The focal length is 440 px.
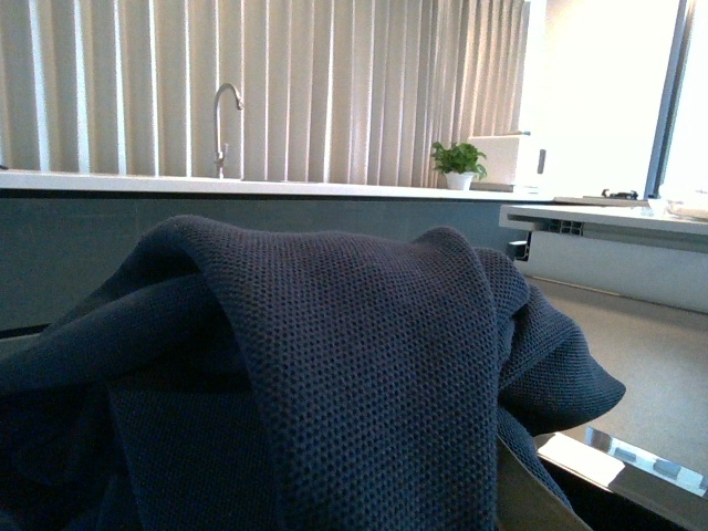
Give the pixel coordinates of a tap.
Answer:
[218, 124]

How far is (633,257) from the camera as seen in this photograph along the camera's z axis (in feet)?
2.12

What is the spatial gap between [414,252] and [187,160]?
1.78 m

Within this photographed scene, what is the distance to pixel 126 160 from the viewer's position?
1.58 m

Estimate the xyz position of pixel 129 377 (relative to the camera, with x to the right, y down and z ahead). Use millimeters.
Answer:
(-45, 22, 88)

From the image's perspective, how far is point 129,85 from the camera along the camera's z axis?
153.6cm

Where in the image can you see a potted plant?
(458, 163)

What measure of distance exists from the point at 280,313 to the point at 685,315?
67.7 cm

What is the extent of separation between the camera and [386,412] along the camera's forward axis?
0.06 metres

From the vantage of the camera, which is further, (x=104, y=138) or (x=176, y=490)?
(x=104, y=138)

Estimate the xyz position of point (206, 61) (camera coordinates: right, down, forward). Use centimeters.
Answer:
(-57.6, -81.4, 170.1)

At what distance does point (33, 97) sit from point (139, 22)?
44.1cm

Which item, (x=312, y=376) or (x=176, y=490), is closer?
(x=312, y=376)

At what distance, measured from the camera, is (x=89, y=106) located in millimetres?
1473

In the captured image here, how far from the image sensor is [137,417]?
0.284ft

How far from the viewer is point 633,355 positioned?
16.37 inches

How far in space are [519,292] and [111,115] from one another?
175.0cm

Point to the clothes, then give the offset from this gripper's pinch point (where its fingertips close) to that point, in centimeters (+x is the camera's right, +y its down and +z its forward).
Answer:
[331, 365], offset (-1.1, -0.9, -3.6)

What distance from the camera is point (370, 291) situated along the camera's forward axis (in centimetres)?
7.2

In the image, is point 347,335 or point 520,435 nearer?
point 347,335
